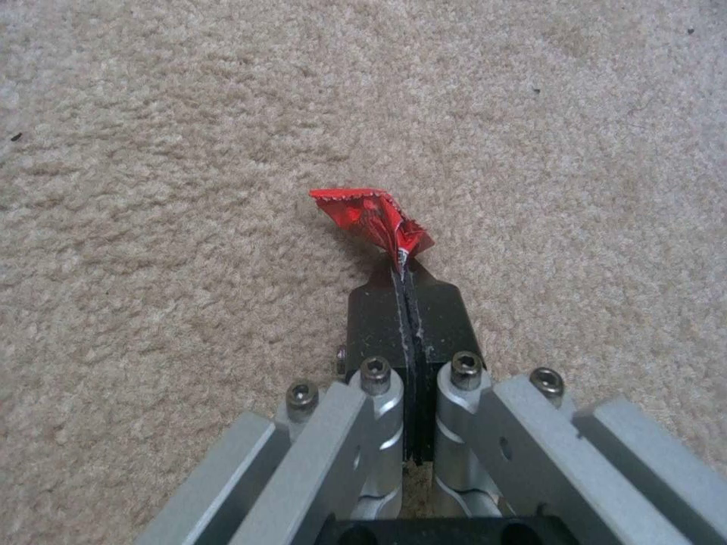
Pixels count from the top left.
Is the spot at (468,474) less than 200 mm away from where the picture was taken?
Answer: Yes.
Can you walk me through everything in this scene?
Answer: A gripper with black jaws and silver metal arms reaches in from the bottom of the view, holding a crumpled, shiny red wrapper between its closed tips. Beneath it is a beige carpet with a few tiny dark specks scattered on it.
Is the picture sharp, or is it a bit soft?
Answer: It's a bit soft and grainy, but the main things are still easy to make out.
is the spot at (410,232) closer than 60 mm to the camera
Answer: No.
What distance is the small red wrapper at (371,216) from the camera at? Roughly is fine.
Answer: 149 mm.
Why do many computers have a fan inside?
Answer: The fan moves air over the hot parts to keep them from overheating.
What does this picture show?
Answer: It shows a robotic-style gripper pinching a crumpled red wrapper above a beige carpet.
